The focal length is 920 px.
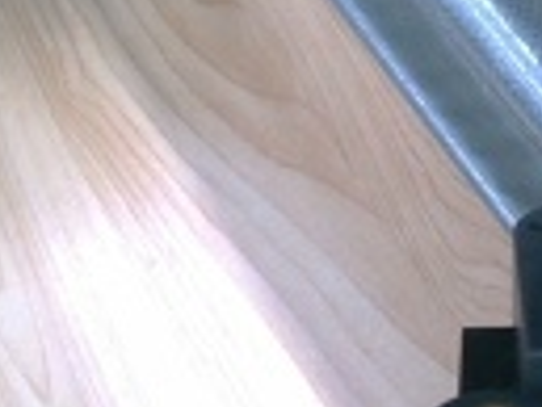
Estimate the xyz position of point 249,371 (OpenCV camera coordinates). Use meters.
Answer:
(-0.006, 0.058, 0.330)

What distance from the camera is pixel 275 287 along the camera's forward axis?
336mm

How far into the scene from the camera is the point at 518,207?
307 millimetres

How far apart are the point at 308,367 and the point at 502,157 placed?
0.099 metres

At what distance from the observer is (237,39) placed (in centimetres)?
37.4

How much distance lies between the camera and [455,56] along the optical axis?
0.334 m

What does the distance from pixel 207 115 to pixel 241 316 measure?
8.1 centimetres

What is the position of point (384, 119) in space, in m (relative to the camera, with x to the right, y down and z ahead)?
(0.042, -0.031, 0.340)

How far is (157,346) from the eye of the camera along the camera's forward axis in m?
0.346

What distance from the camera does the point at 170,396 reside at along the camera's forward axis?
33.9cm

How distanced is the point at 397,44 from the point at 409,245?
0.078 meters

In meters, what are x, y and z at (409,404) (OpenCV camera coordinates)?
(0.046, 0.067, 0.304)

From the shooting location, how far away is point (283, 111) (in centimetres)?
35.7

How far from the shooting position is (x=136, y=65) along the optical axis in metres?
0.388

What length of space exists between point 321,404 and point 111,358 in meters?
0.081

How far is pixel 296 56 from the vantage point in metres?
0.362

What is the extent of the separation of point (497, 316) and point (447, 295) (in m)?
0.019

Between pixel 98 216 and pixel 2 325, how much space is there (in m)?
0.052
